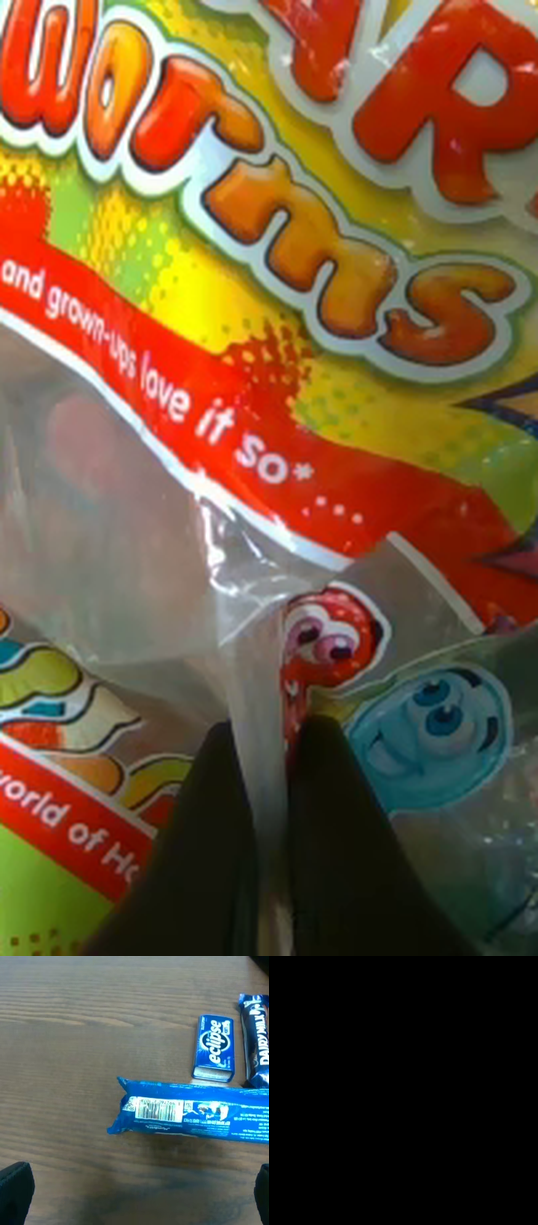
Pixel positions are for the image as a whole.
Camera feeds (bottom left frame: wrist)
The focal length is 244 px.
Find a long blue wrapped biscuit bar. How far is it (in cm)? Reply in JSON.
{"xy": [222, 1117], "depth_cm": 18.3}
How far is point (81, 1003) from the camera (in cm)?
32.9
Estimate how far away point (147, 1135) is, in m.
0.217
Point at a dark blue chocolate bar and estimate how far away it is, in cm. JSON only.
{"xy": [258, 1041], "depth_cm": 23.9}
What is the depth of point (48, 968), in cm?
38.4
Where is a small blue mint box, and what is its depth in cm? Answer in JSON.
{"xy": [215, 1047], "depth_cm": 24.5}
